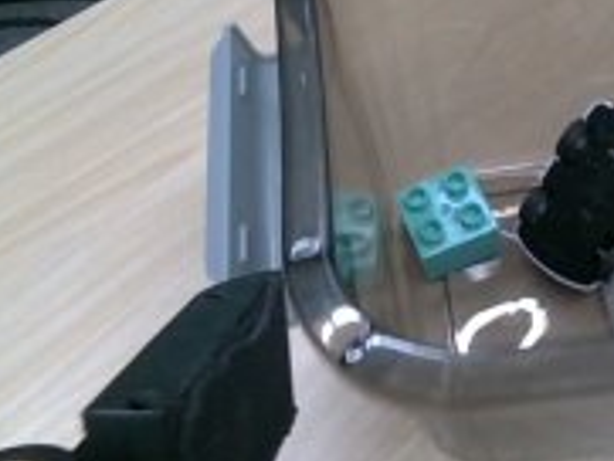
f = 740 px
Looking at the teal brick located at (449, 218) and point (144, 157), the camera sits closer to the teal brick located at (449, 218).
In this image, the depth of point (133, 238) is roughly 32.7 cm.
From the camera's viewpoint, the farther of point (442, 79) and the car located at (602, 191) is point (442, 79).
